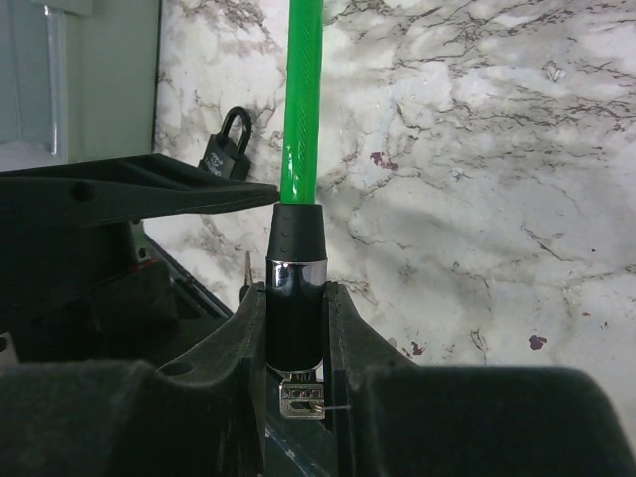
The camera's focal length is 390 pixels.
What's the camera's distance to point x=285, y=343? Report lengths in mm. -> About 127 millimetres
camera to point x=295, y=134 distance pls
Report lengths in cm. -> About 12.8 centimetres
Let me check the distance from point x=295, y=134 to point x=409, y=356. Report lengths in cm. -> About 20.0 centimetres
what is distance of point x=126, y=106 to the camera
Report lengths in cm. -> About 48.2 centimetres
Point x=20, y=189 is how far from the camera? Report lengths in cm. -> About 14.0 centimetres
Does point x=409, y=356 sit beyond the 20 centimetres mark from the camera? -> Yes
